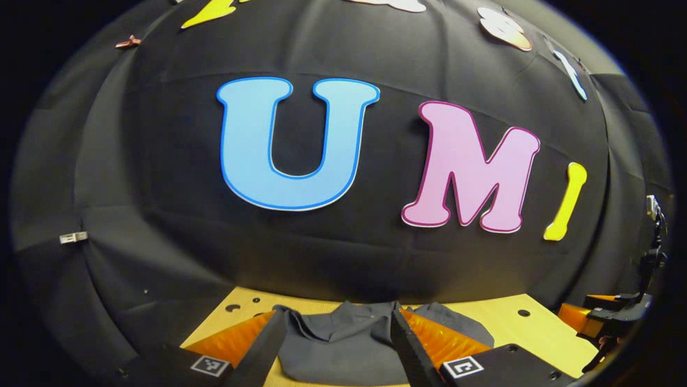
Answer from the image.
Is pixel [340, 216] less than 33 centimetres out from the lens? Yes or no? no
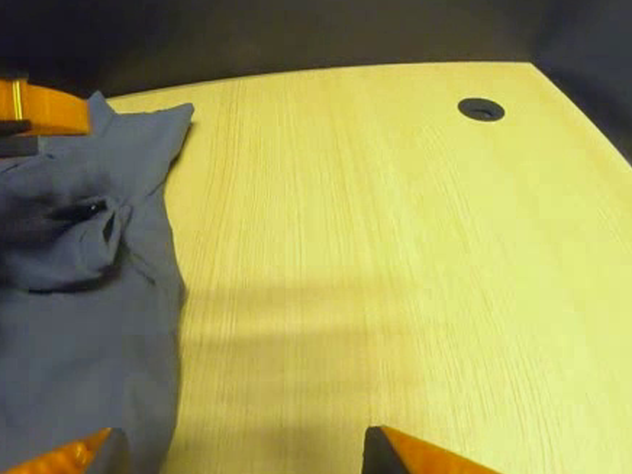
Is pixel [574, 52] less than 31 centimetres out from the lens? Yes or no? no
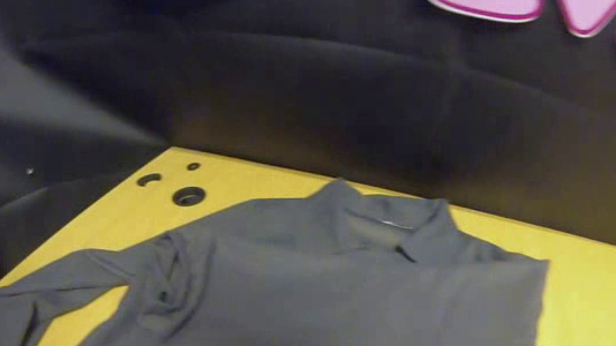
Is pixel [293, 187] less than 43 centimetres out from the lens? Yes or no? no
